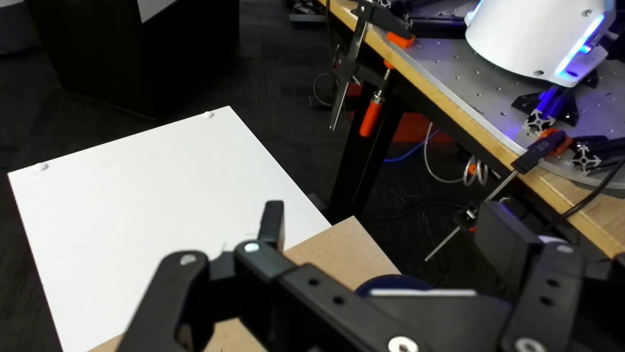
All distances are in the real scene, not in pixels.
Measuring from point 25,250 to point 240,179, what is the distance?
89.8 cm

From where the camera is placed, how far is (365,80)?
597 mm

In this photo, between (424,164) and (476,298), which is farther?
(424,164)

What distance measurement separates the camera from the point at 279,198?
0.47m

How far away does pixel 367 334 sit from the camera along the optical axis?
0.07 m

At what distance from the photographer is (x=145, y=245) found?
0.40 metres

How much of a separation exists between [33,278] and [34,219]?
738 mm

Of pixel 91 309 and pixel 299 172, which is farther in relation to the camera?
pixel 299 172

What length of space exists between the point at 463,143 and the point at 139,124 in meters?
1.25

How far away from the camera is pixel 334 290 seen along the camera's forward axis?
0.09 metres

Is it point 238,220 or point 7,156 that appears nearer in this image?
point 238,220

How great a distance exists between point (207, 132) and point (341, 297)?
485 millimetres

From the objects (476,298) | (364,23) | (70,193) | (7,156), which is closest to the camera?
(476,298)

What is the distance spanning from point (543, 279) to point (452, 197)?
1.36 m

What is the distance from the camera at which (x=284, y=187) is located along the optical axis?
48.5cm

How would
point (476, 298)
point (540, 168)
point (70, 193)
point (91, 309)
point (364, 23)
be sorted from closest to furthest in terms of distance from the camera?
point (476, 298) → point (91, 309) → point (540, 168) → point (70, 193) → point (364, 23)

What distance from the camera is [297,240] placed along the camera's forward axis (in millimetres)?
435

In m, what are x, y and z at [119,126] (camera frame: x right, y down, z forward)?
(-0.733, -0.192, 1.350)

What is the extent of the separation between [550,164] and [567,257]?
13.44 inches

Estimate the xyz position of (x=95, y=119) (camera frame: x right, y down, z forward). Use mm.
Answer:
(-831, -221, 1359)

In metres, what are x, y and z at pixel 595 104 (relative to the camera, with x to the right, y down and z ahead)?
(0.387, -0.101, 0.495)

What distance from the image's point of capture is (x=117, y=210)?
1.398 ft

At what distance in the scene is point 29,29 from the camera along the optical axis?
151.8 cm
